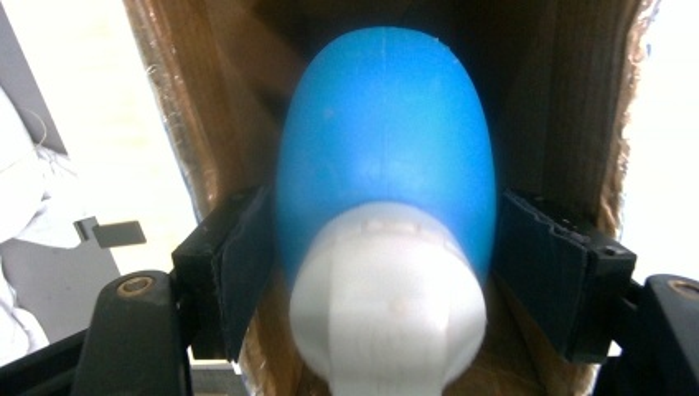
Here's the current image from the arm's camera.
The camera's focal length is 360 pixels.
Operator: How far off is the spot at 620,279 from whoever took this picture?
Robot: Close to 65 millimetres.
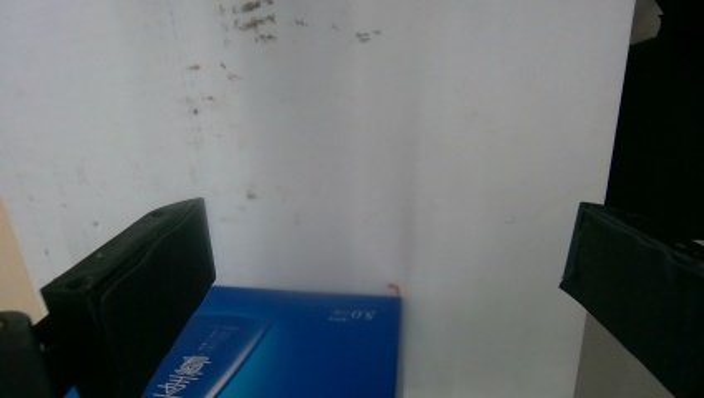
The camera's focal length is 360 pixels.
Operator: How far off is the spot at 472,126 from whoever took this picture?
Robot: Close to 243 millimetres.
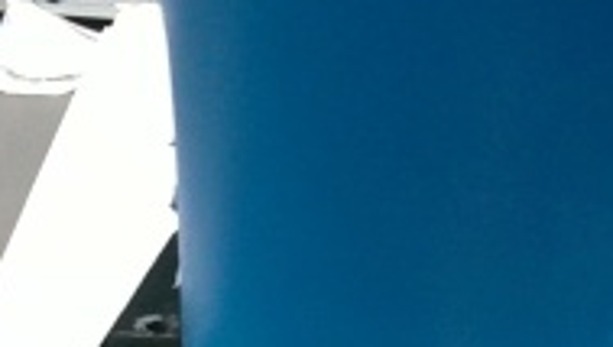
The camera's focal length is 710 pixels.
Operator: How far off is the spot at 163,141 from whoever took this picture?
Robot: Close to 346 millimetres.
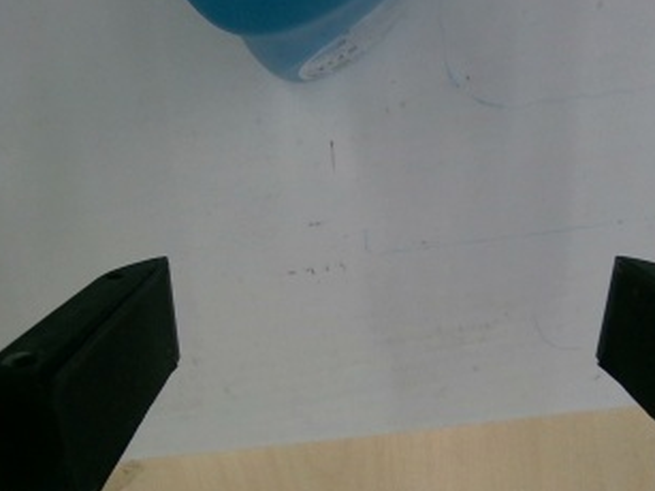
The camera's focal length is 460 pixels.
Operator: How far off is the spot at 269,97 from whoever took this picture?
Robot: Close to 246 millimetres.
